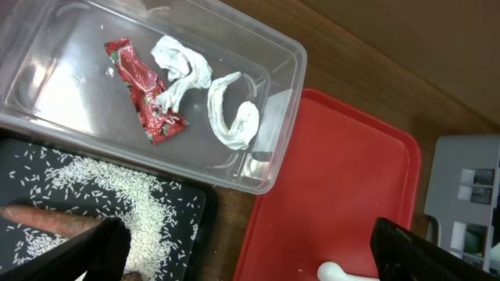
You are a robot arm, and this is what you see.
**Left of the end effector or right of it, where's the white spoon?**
right

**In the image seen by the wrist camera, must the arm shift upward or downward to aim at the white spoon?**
down

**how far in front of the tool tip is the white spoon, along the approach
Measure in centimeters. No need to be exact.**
19

